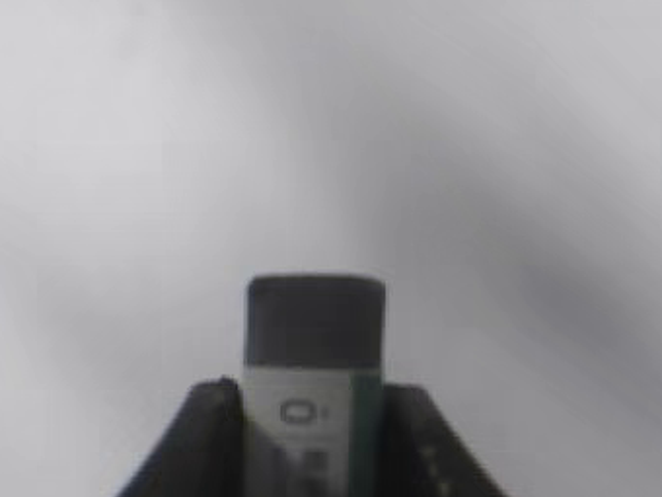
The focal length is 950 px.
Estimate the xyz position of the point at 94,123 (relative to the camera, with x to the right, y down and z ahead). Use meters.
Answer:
(-0.052, -0.028, 0.209)

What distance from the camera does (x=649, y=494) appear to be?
0.736 ft

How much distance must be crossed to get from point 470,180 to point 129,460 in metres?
0.099

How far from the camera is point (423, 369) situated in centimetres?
21.9

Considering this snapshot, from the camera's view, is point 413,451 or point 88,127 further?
point 88,127

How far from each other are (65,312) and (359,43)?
8.9 centimetres

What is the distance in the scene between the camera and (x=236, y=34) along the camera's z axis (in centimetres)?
20.9

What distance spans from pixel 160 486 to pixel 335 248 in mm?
126

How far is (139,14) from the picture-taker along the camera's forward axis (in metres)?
0.207

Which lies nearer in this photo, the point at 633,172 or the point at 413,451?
the point at 413,451

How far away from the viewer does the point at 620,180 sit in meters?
0.218

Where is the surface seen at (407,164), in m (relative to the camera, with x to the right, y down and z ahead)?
(0.017, -0.019, 0.214)

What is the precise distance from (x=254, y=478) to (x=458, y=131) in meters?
0.123

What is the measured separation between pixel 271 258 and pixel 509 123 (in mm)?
61

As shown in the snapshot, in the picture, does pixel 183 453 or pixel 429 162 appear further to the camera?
pixel 429 162

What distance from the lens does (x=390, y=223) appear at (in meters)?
0.215

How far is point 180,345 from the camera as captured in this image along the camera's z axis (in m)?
0.215

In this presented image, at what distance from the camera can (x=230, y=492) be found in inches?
3.98

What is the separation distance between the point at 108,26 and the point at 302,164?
5.3cm

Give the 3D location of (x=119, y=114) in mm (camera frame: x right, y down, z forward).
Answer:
(-47, -30, 209)

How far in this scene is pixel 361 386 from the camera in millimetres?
106
